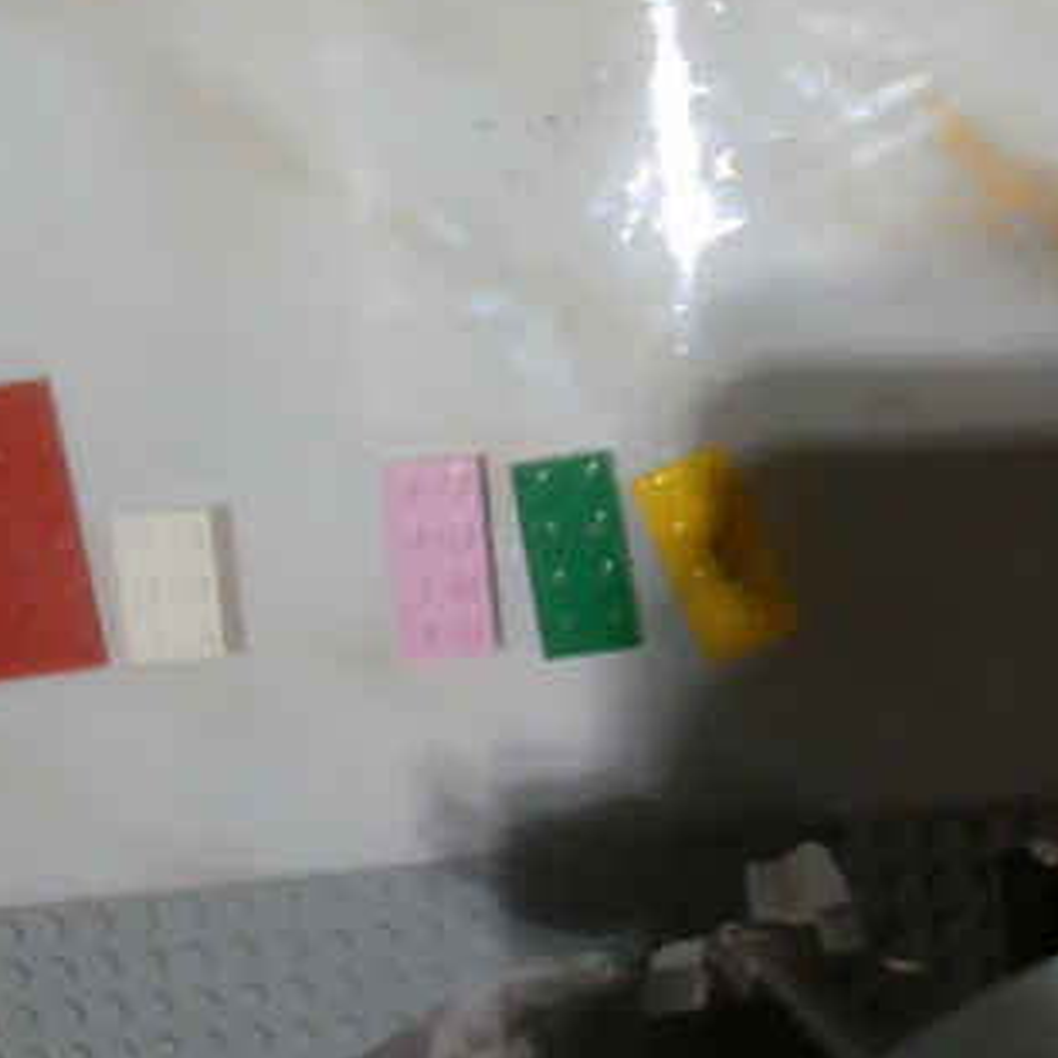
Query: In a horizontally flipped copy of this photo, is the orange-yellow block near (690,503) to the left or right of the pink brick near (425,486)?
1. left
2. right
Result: 1
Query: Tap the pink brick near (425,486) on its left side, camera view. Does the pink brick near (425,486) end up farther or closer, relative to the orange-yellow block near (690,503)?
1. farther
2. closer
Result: 2
